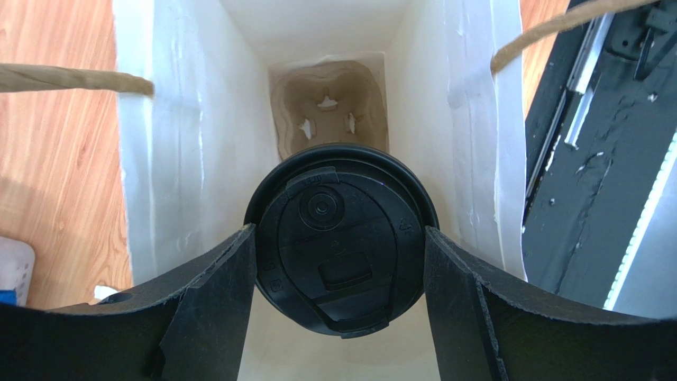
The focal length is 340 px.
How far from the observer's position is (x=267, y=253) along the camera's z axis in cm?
14.0

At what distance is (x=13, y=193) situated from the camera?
371 millimetres

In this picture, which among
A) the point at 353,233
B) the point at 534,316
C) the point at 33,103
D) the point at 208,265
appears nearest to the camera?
the point at 534,316

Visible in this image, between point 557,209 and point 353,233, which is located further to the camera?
point 557,209

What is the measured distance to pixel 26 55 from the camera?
1.181ft

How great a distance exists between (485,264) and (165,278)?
9.0 centimetres

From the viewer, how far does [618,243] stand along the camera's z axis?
37.5 centimetres

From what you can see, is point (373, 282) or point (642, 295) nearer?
point (373, 282)

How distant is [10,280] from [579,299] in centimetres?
59.2

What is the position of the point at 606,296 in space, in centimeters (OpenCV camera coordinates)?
(29.5, 11.5, 38.0)

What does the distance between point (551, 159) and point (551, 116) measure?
0.046 meters

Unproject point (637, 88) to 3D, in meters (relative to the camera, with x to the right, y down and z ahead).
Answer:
(0.313, -0.113, 0.362)

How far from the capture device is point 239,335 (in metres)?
0.117

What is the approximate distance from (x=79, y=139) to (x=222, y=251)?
36.4 centimetres

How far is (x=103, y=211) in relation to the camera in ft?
1.227

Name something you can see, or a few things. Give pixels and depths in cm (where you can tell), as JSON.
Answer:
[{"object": "takeout coffee", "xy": [342, 242], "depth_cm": 13.9}, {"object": "pulp tray", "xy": [328, 107]}]

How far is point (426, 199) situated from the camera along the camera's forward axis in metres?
0.142

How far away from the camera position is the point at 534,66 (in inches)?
14.37
